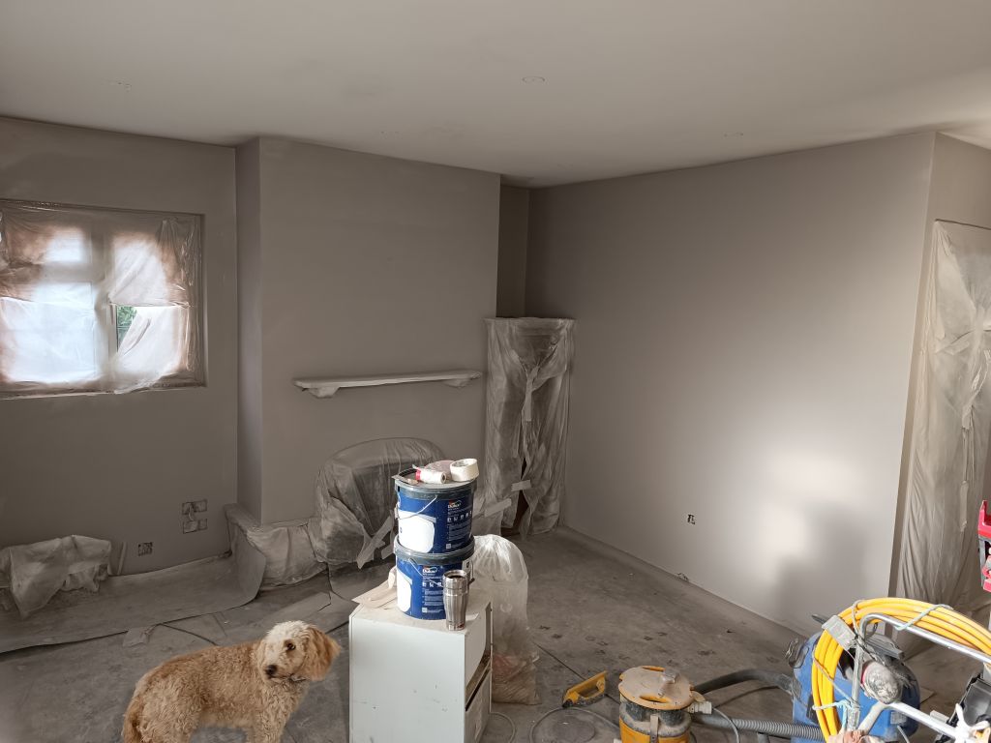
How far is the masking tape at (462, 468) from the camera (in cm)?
250.3
